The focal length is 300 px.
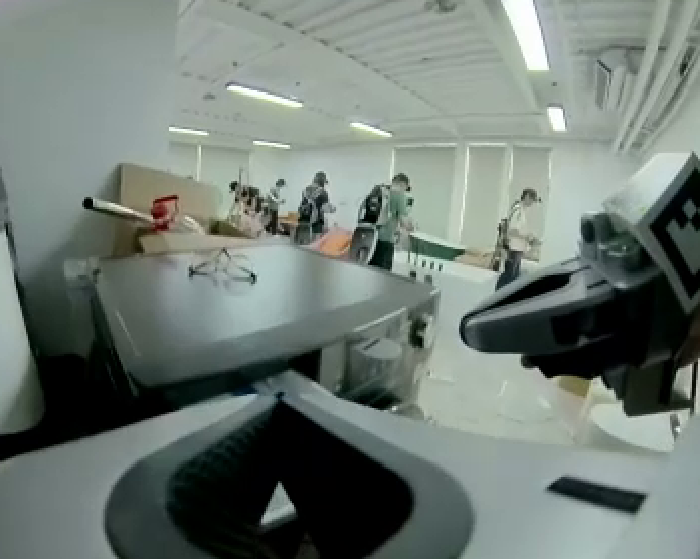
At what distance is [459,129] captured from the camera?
564.9 centimetres

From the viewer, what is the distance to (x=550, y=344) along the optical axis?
17.5 centimetres

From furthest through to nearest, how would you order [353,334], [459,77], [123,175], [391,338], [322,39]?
[459,77] > [322,39] > [123,175] > [391,338] > [353,334]

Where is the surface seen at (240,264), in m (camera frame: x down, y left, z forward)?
(-0.033, 0.249, 0.660)

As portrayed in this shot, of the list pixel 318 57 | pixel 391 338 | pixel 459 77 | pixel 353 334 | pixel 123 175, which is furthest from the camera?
pixel 459 77

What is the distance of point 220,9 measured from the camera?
5.642 feet

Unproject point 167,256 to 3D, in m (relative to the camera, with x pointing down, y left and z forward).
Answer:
(-0.051, 0.437, 0.641)

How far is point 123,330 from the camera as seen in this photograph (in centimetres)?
29.5

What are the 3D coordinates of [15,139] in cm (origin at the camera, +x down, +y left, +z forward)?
(-58.9, 139.6, 70.3)

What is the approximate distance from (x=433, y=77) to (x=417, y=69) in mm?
308

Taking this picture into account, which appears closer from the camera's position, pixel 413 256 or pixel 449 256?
pixel 413 256

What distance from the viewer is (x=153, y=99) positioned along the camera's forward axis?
119.4cm

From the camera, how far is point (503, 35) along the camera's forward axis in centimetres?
200.0

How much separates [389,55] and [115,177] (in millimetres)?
3112

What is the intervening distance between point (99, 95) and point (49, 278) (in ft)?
3.127

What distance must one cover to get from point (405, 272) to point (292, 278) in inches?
129.10

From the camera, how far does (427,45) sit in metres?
2.603

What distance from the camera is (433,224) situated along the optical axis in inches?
255.73

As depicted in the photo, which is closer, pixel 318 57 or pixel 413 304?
pixel 413 304

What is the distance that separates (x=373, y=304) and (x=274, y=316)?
17.7 centimetres

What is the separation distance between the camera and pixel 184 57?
102.28 inches

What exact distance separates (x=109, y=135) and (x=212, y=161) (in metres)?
4.994

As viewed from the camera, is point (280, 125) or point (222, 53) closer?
point (222, 53)
